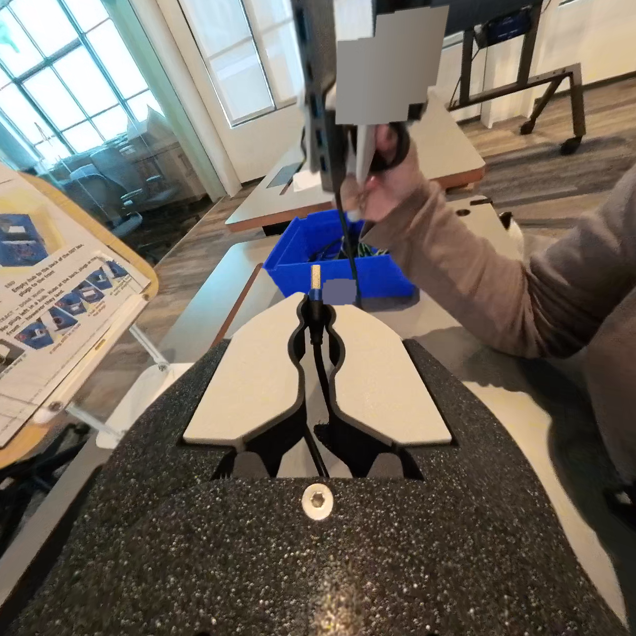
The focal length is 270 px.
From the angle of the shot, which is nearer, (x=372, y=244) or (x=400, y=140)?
(x=400, y=140)

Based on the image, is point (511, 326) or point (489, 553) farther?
point (511, 326)

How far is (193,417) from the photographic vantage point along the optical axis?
6.8 cm

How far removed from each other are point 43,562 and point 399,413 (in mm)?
556

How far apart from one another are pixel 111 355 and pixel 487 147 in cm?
378.3

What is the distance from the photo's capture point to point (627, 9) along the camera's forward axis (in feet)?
8.134

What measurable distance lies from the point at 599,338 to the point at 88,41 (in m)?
5.511

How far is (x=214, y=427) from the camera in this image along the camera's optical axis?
6.5cm

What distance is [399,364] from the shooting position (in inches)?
3.31

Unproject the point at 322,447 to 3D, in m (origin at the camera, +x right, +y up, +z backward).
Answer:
(0.006, -0.169, -0.349)

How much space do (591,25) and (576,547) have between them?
4.519 meters

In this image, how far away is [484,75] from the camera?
2895mm

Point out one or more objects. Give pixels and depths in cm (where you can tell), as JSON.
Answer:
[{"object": "blue bin", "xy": [375, 279], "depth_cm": 47.9}, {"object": "metal plug", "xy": [316, 280]}, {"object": "instruction board", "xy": [69, 292], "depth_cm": 36.3}, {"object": "grey table", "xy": [206, 302], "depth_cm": 69.7}, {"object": "black USB cable", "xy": [318, 364]}, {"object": "grey USB hub", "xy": [321, 103], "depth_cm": 15.2}]

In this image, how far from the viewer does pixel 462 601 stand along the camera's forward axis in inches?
1.49

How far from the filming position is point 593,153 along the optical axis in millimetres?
1984

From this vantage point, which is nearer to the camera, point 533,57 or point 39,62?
point 533,57

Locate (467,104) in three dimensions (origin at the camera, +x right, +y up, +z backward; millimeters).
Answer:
(1220, 1746, -2182)

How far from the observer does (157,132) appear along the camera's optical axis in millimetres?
3428
